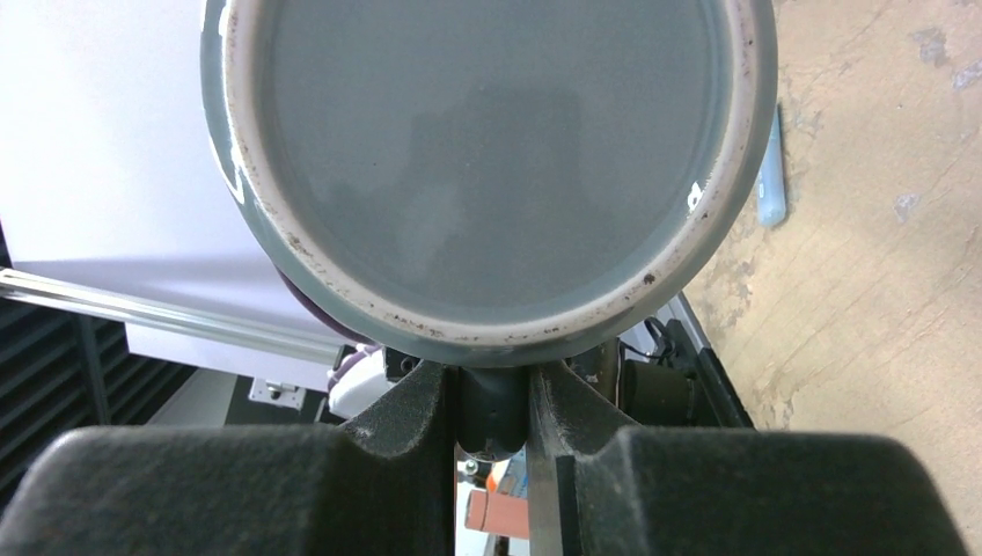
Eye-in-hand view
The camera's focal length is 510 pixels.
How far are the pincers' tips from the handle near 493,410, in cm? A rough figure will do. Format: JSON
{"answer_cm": 4}

